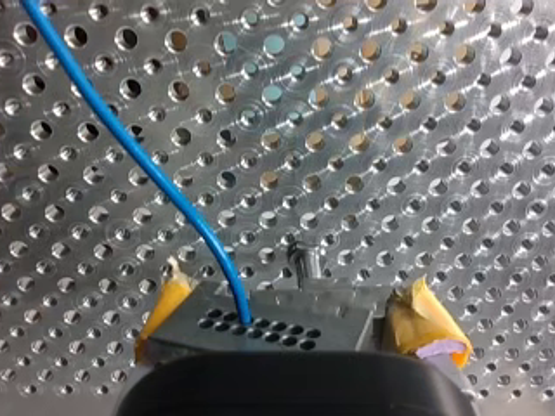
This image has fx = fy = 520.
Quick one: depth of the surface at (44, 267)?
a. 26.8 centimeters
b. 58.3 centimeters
a. 26.8 centimeters

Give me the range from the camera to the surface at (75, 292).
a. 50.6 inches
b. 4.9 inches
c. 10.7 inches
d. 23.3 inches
c. 10.7 inches

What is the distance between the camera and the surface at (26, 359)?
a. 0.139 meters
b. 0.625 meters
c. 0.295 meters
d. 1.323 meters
c. 0.295 meters

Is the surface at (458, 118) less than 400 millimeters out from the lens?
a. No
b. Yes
b. Yes

